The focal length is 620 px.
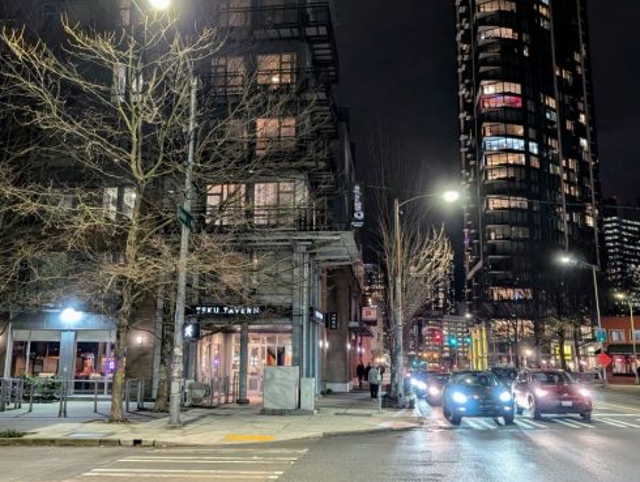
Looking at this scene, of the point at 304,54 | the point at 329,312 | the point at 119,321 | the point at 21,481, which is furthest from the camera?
the point at 329,312

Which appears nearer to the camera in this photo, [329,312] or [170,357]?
[170,357]

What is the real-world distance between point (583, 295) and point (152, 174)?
57.8 metres

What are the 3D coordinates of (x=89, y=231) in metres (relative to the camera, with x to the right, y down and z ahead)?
(-8.85, -0.35, 23.55)

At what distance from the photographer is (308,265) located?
1076 inches

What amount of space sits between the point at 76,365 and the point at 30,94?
14.7 metres

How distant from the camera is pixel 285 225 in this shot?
25.9m

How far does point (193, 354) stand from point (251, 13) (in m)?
17.7

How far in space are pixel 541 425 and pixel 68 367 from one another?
19.9 meters

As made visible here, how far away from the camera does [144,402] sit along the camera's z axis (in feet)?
83.6

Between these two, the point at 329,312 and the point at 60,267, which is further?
the point at 329,312

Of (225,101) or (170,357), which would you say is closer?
(170,357)

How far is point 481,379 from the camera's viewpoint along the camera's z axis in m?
21.0

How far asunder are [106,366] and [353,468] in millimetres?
19548

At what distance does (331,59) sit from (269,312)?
1520cm

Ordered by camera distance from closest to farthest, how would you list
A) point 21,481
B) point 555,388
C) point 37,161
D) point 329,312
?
point 21,481
point 555,388
point 37,161
point 329,312

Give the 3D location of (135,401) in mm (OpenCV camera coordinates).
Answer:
(-7477, 6479, 25156)

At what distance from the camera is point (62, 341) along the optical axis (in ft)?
92.2

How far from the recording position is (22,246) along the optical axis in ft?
66.8

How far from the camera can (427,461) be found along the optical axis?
12.1 m

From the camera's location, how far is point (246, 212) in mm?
24191

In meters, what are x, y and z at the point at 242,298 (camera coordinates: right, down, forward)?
(-2.99, 2.19, 23.89)

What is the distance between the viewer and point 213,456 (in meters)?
12.8
